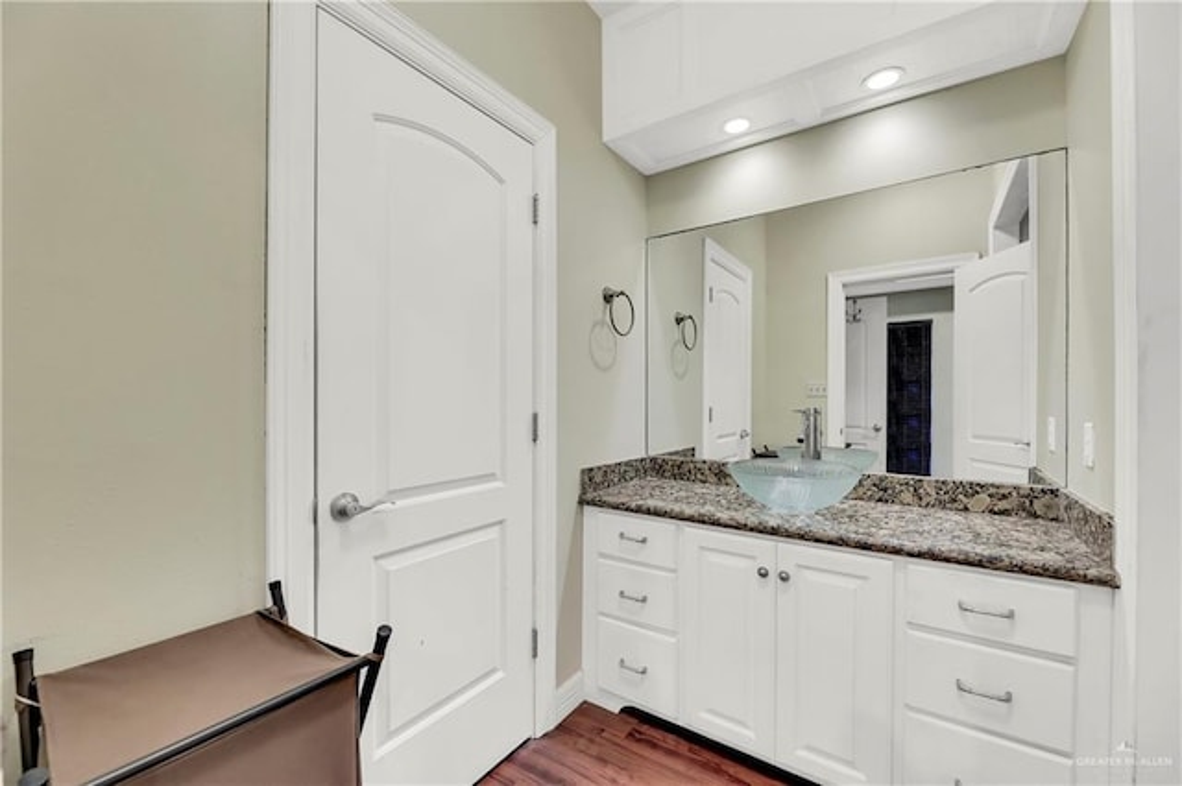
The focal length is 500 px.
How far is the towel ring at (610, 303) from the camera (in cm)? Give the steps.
Endpoints: (612, 287), (624, 336)
Actual size ≈ 22.5 cm
Size in the image = √((624 - 612)² + (336 - 287)²) = 50 px
Depth = focal length × actual size / size in the image = 500 × 22.5 / 50 = 225.0 cm
